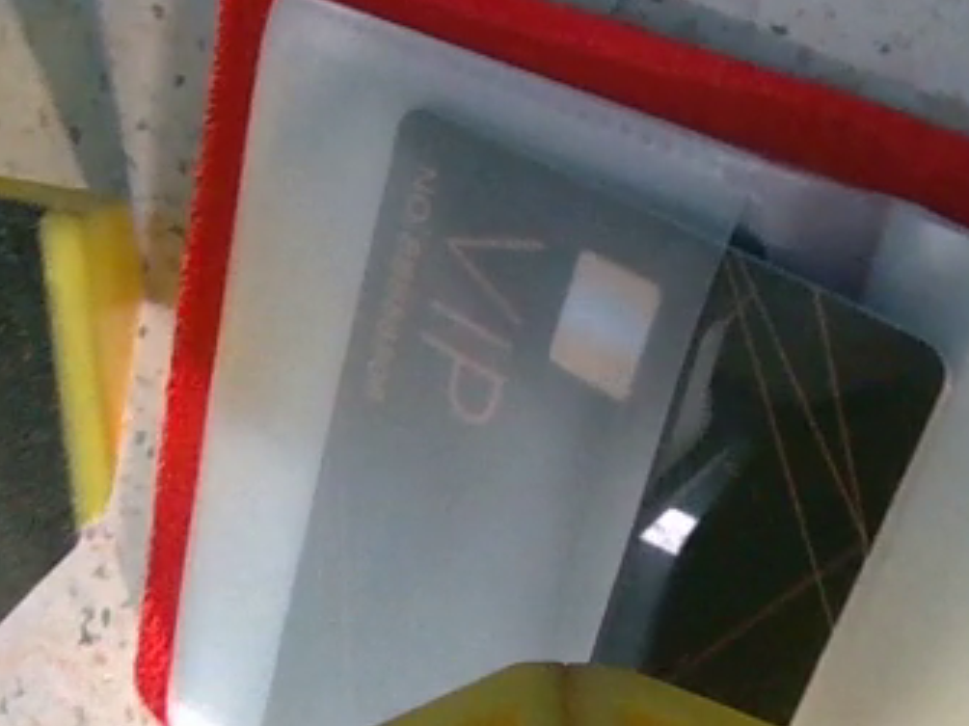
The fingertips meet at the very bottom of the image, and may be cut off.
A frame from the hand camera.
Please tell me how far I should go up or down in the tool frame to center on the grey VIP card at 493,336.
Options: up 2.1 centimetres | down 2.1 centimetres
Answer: up 2.1 centimetres
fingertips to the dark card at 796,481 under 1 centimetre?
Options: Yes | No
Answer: No
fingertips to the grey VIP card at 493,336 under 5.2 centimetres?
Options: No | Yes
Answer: Yes
